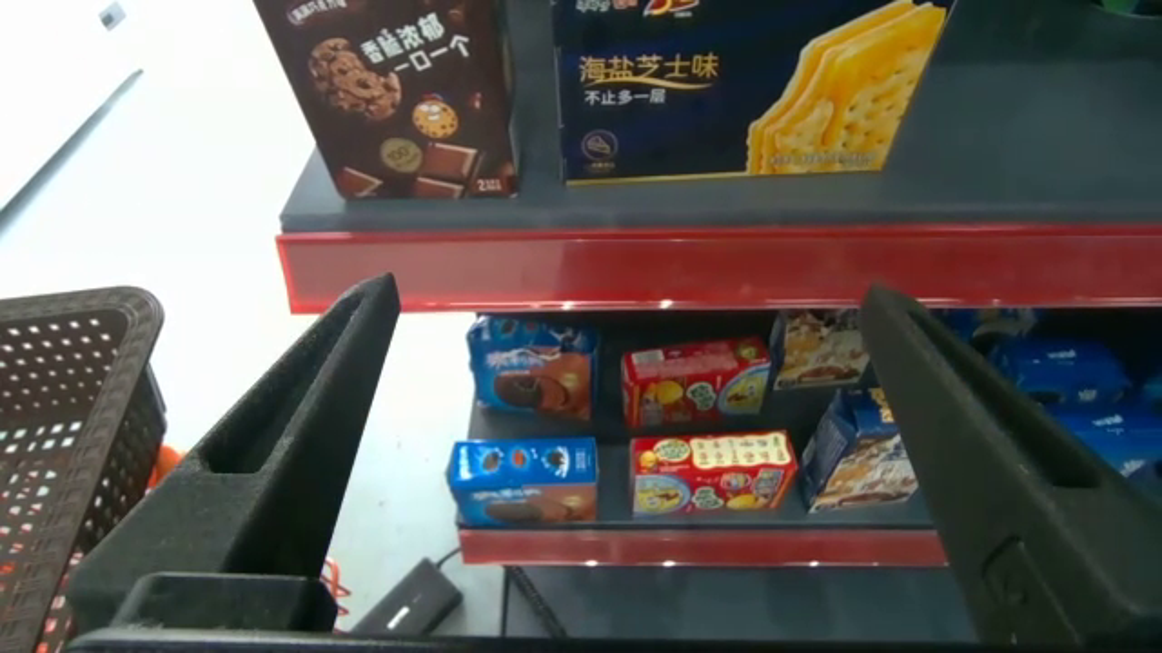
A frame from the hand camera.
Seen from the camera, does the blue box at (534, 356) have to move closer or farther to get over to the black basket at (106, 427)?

closer

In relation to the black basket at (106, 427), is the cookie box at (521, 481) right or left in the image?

right

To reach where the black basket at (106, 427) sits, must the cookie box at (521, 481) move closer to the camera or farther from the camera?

closer

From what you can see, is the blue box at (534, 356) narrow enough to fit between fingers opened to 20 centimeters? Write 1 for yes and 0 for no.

1

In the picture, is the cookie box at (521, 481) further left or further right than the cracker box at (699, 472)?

left

